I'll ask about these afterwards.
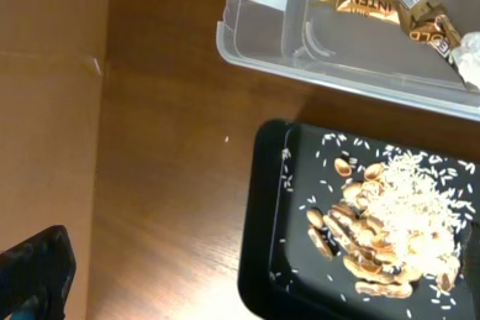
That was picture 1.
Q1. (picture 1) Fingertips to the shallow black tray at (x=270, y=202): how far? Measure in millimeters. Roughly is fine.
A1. 310

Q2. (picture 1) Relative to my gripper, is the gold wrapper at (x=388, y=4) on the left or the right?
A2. right

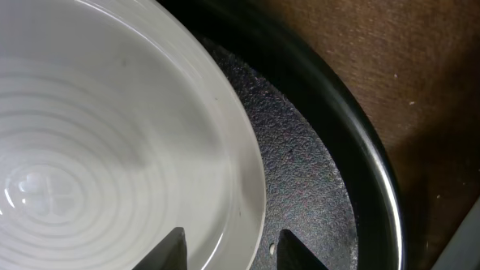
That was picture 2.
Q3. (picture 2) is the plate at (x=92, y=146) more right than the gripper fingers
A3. No.

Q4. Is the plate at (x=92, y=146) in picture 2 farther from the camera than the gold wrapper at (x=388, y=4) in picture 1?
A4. No.

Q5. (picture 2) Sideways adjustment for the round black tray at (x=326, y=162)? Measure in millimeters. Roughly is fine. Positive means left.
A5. -48

